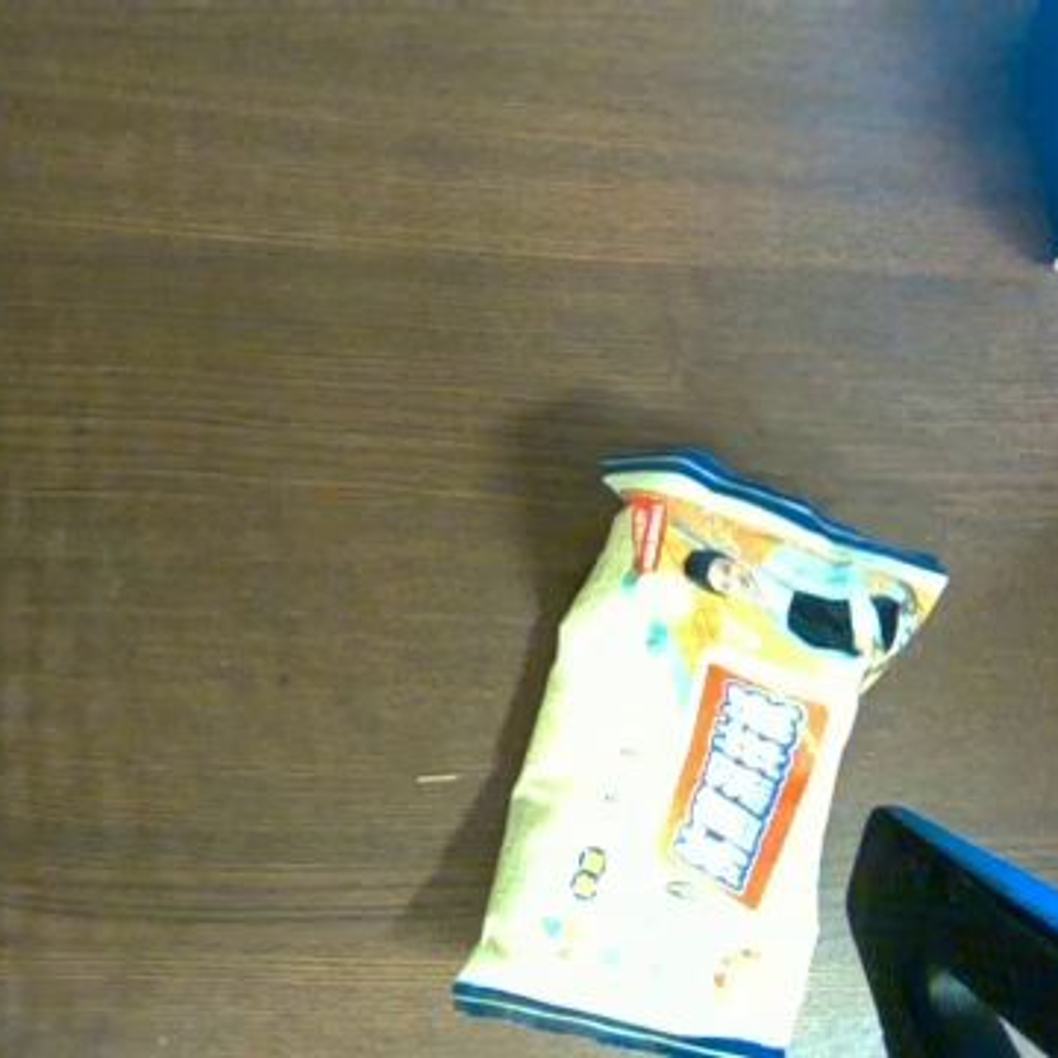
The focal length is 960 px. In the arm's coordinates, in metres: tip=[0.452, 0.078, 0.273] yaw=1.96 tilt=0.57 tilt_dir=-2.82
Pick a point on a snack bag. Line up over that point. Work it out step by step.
Snack bag: pixel (747, 612)
Where the gripper would land: (355, 697)
Offset right in the image: about 0.139 m
Offset up in the image: about 0.034 m
Image right, in the arm's axes = (cos(yaw), sin(yaw)) = (cos(1.96), sin(1.96)) = (-0.379, 0.925)
Image up, in the arm's axes = (-sin(yaw), cos(yaw)) = (-0.925, -0.379)
Move = offset right * image right + offset up * image up = 0.139 * (-0.379, 0.925) + 0.034 * (-0.925, -0.379) = (-0.084, 0.116) m
New position = tip + move = (0.452, 0.078) + (-0.084, 0.116) = (0.368, 0.194) m
Length of the move = sqrt((-0.084)^2 + 0.116^2) = 0.143 m
Lined up before moving (within 0.02 m)? 0.143 >= 0.02, so no
